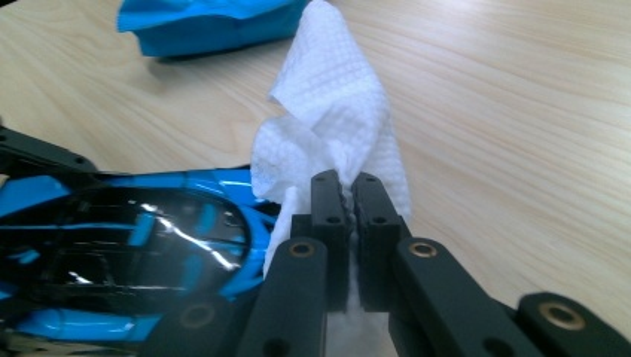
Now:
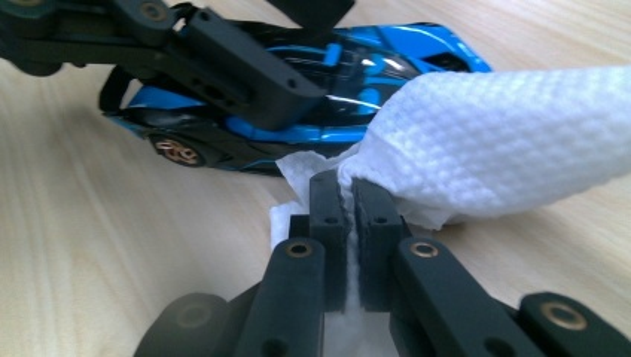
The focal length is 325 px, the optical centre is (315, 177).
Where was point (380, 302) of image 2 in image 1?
on the gripper
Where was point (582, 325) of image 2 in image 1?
on the gripper
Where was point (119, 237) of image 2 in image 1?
out of view
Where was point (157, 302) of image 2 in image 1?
out of view
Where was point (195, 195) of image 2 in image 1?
out of view
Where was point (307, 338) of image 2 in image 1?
on the gripper
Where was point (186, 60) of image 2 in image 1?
moved
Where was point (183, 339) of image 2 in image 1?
on the gripper
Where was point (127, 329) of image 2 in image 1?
out of view
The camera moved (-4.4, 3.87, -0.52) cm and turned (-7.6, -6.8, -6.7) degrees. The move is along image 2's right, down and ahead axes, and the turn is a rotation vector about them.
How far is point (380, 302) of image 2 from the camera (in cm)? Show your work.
Match in image 1: it moves with the camera, so can't triangulate
Depth ≈ 7.5 cm
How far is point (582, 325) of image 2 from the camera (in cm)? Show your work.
Match in image 1: it moves with the camera, so can't triangulate
Depth ≈ 4.8 cm
